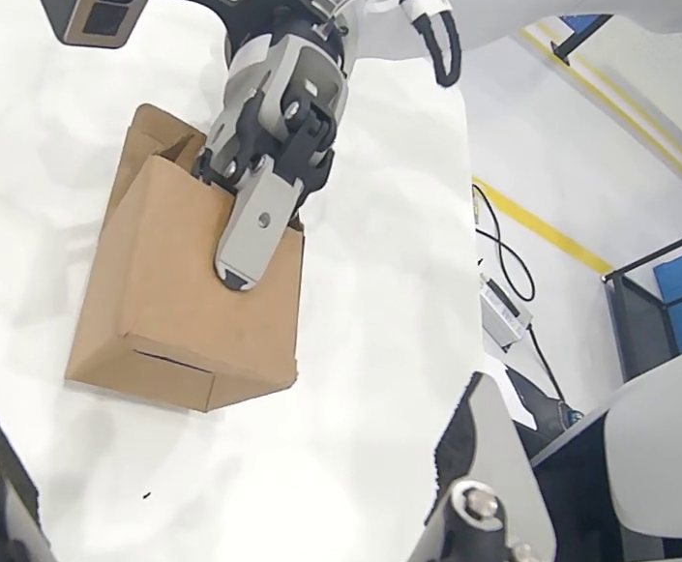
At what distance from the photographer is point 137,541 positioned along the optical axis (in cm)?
19.9

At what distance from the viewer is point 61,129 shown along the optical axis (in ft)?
0.943

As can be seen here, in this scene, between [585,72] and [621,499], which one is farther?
[585,72]

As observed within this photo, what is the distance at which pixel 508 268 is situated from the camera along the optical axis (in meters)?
1.801

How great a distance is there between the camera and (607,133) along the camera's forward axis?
3124mm

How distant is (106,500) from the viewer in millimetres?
199

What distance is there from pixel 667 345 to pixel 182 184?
7.793 feet

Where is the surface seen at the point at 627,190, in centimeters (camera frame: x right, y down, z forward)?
(149.7, -46.6, 286.6)

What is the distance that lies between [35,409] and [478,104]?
2389 mm

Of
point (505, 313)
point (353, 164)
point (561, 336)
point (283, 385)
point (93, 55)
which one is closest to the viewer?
point (283, 385)

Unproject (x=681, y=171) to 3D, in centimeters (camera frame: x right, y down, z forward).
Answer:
(217.9, -68.9, 353.4)

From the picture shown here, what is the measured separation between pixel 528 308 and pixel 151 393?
1.712 meters

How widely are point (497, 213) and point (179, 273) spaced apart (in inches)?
74.63

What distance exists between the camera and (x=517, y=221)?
2.005 metres

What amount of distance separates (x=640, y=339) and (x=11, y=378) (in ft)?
7.464

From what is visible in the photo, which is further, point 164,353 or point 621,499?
point 621,499

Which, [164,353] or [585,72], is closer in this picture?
[164,353]

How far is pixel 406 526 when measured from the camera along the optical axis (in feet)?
1.027

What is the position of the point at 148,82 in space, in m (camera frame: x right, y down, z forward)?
(-0.146, -0.154, 0.356)

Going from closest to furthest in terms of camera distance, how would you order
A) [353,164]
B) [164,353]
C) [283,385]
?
[164,353] < [283,385] < [353,164]

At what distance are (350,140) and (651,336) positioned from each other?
6.674 feet

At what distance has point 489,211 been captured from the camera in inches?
75.13

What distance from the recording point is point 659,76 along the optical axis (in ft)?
10.923
